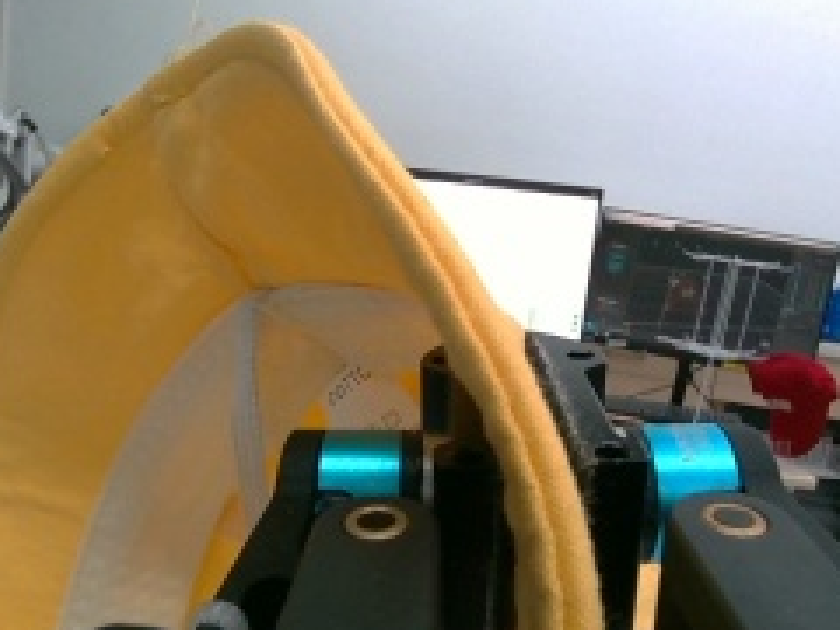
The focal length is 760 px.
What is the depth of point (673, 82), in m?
2.889
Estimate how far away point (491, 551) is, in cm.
8.5
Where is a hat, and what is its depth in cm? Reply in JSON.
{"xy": [789, 376], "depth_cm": 151.5}
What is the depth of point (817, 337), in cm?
174.7
